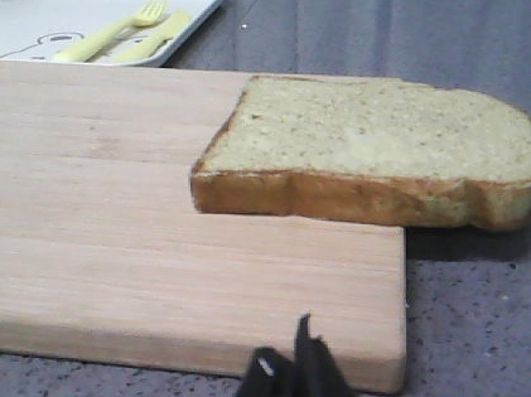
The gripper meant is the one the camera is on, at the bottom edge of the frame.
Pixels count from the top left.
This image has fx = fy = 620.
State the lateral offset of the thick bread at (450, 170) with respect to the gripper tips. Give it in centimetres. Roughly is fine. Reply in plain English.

Seen from the wrist camera, the thick bread at (450, 170) is offset from the fingertips by 6 centimetres to the right.

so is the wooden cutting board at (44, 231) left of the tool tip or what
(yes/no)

Yes

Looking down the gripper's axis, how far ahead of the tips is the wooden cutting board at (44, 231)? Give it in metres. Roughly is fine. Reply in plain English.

Along the tool axis, the wooden cutting board at (44, 231) sits beyond the tool tip by 0.12 metres.

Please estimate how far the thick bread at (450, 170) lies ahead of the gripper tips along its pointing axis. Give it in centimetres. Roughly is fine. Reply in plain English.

Counting only the direction the gripper points, the thick bread at (450, 170) is ahead of the jaw tips by 14 centimetres.

